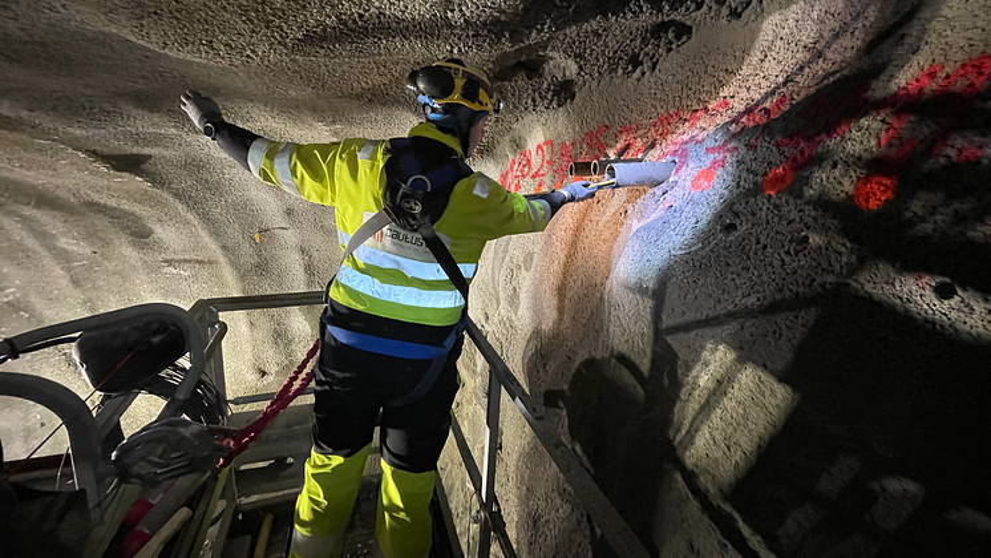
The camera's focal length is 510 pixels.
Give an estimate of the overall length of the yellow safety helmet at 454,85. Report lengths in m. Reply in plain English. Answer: Maybe 0.26 m.
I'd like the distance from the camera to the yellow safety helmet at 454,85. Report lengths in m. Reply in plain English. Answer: I'd estimate 1.36 m.
